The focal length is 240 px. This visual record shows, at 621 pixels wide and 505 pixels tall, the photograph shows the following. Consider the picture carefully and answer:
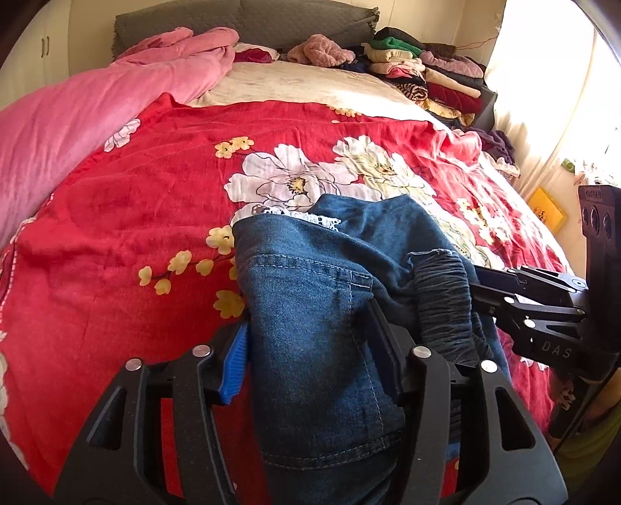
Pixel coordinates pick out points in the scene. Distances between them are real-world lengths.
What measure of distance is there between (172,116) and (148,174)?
0.878ft

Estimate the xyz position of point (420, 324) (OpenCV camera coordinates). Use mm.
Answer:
(59, 41, 113)

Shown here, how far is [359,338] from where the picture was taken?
11.2cm

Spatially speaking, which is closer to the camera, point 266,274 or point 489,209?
point 266,274

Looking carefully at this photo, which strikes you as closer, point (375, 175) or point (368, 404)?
point (368, 404)

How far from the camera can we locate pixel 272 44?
1273mm

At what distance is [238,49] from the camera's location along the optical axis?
3.604ft

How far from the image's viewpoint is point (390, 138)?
0.367 metres

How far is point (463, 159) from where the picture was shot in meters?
0.431

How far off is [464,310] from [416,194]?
22.2cm

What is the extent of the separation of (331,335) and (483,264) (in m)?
0.236

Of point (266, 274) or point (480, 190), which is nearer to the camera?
point (266, 274)

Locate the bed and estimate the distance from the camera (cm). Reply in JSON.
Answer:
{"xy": [116, 253], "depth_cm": 16.3}

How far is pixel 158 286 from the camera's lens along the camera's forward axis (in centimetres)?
15.7

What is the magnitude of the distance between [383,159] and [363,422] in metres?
0.341

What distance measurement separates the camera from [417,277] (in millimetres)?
128

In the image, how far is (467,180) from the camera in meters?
0.360

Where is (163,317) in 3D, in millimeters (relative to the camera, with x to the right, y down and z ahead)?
(-105, 50, 143)
